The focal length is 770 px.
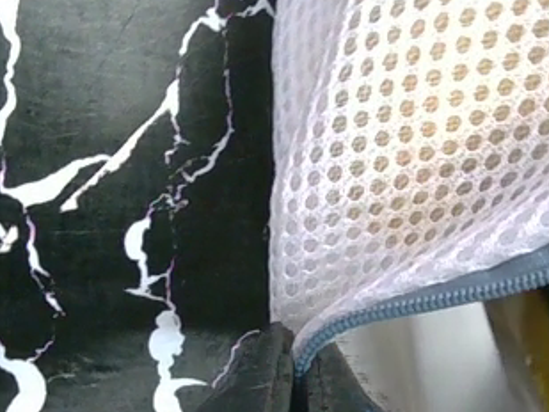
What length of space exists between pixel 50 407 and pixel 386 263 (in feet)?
0.311

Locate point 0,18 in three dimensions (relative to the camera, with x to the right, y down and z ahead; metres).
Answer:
(-0.053, -0.036, 0.153)

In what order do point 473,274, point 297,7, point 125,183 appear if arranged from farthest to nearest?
1. point 125,183
2. point 297,7
3. point 473,274

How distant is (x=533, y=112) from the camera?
11.6 cm

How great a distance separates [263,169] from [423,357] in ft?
0.188

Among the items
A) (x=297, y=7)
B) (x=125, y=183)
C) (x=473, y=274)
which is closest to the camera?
(x=473, y=274)

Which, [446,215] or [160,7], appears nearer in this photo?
[446,215]

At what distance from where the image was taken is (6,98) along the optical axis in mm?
157

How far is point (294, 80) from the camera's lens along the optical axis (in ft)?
0.467

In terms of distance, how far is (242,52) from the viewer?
17.3 cm

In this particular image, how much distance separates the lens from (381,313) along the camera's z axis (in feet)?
0.377

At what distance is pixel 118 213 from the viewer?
172 mm

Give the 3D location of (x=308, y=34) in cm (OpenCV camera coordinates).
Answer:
(0.6, -3.1, 14.1)

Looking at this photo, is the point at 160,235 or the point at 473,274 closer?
the point at 473,274

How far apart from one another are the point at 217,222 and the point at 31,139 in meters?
0.045

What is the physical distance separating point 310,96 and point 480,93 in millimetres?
29

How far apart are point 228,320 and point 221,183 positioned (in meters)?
0.034

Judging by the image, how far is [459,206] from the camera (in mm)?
121

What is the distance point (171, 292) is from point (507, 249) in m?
0.094

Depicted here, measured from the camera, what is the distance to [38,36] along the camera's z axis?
0.157 m

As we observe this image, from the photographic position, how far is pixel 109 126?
16.6cm

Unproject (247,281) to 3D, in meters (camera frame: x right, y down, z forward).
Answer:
(-0.006, 0.019, 0.188)
